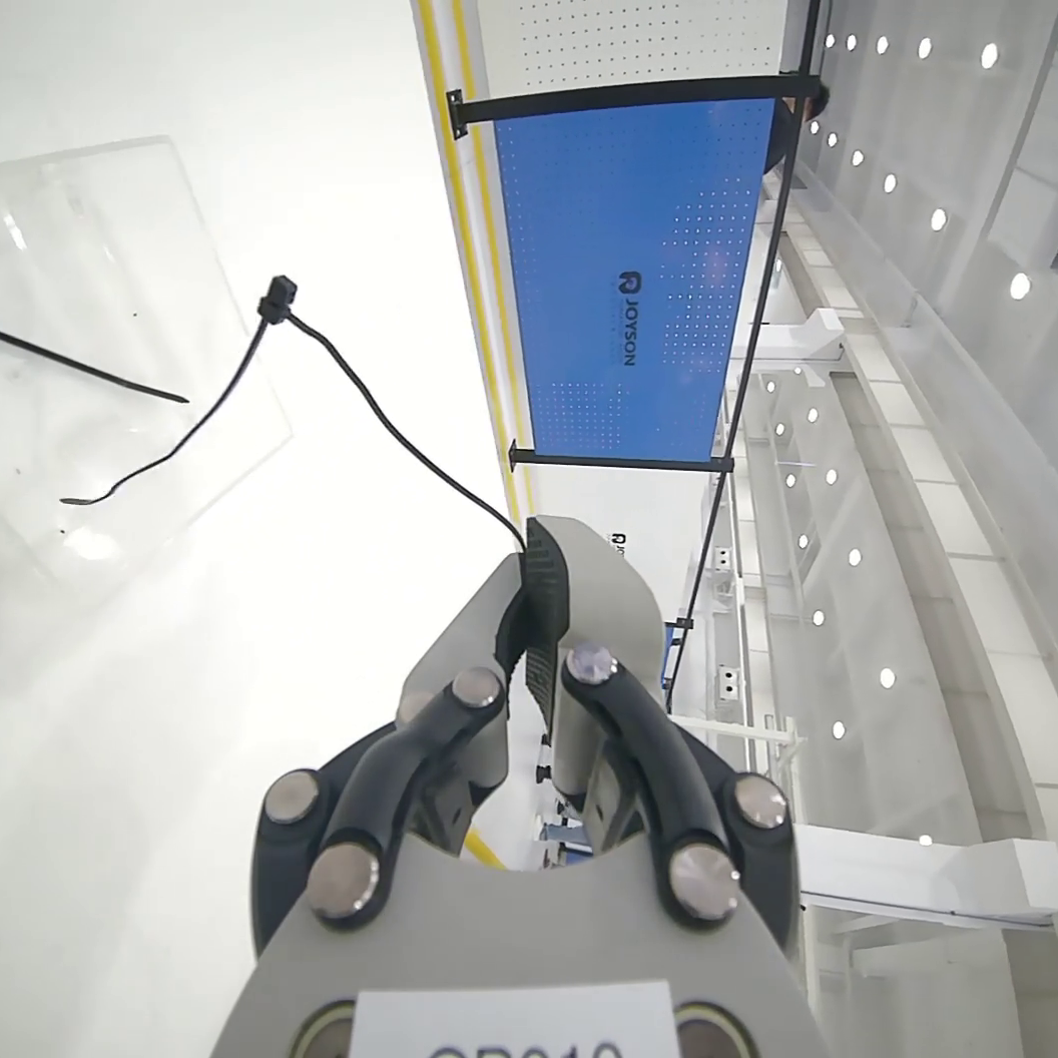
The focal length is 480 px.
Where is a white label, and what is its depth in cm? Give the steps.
Pixel: (593, 1019)
Edges: (354, 1019), (673, 1019)
Span in pixels = 673 - 354 = 319 px
True span ≈ 3.2 cm
Distance from the camera = focal length · true span / span in pixels = 480 · 3.2 / 319 = 4.8 cm
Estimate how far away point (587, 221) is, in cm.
172.2
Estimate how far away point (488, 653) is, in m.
0.089
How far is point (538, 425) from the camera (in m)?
2.533
